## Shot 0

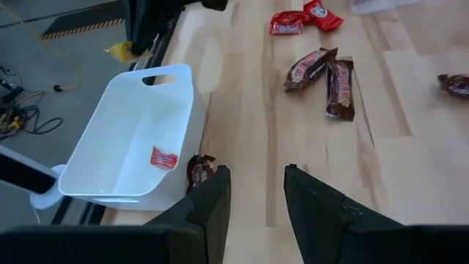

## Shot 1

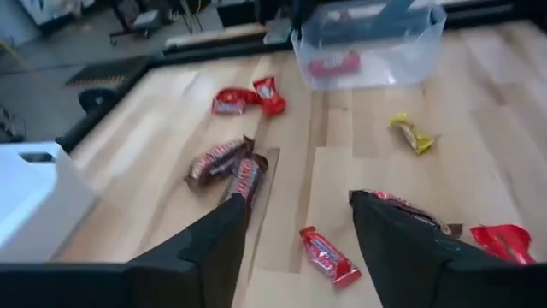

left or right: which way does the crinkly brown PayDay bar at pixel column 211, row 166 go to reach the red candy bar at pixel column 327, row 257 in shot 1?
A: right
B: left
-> A
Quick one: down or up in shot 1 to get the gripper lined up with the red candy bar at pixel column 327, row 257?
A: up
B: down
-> B
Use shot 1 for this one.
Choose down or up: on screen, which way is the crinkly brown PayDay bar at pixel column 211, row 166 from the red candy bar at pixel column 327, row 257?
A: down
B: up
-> B
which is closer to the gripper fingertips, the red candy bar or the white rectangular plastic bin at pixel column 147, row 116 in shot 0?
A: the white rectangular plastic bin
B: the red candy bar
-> B
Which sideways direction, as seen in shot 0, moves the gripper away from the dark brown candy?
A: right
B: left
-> B
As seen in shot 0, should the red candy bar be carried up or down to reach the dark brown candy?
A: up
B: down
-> A
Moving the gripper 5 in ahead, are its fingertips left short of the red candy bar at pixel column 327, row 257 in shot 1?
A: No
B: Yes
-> A
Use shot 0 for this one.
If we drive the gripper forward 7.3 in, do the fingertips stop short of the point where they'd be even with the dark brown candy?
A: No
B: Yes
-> B
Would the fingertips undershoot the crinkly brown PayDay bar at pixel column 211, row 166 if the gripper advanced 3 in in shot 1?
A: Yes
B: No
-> A
